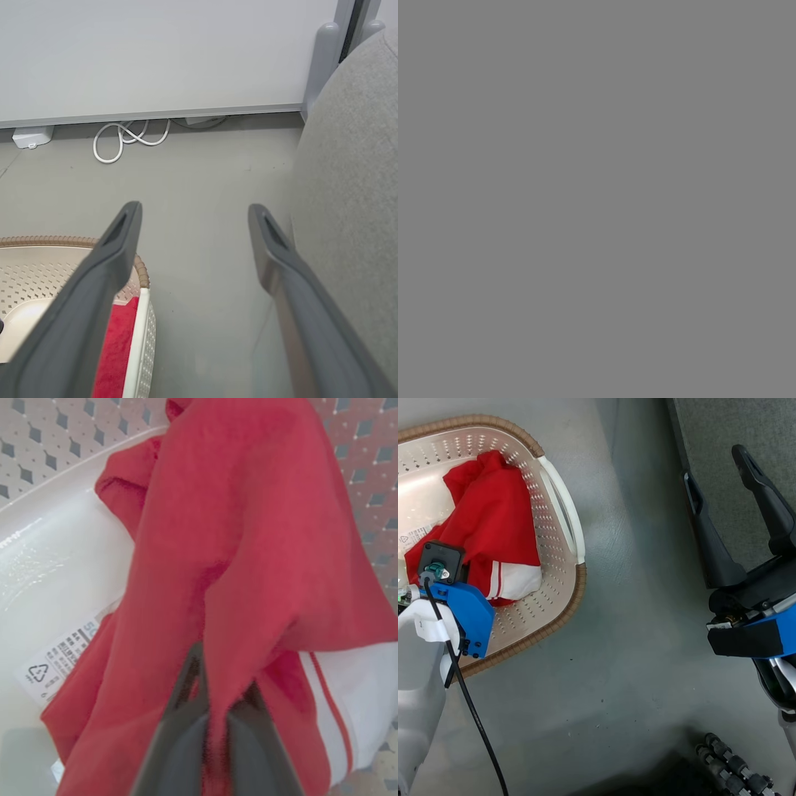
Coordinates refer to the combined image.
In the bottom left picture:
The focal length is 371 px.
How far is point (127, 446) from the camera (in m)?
0.175
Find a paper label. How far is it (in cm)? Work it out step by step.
Position in the image: (62, 657)
Endpoints: (28, 692), (92, 616)
Size in the image = √((92 - 28)² + (692 - 616)²) = 99 px
Physical size ≈ 4.9 cm
Distance from the camera = focal length × physical size / size in the image = 371 × 4.9 / 99 = 18.4 cm
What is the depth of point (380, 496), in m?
0.138
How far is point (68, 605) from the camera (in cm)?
18.6
